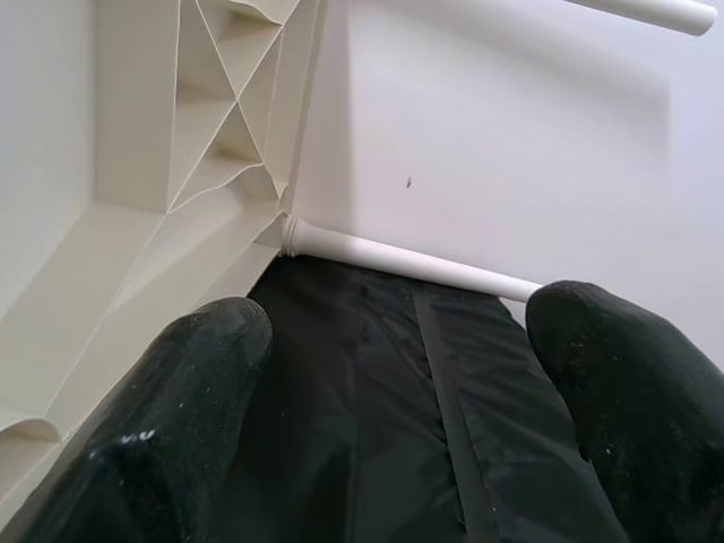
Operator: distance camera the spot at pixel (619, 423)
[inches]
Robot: 2.8
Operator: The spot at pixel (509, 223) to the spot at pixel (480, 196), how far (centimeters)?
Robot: 4.7
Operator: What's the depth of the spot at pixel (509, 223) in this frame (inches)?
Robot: 20.8
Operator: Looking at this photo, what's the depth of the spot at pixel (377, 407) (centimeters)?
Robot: 32.6
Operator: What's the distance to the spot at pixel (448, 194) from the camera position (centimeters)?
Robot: 52.4
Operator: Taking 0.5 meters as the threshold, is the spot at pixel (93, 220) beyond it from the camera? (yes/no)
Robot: no
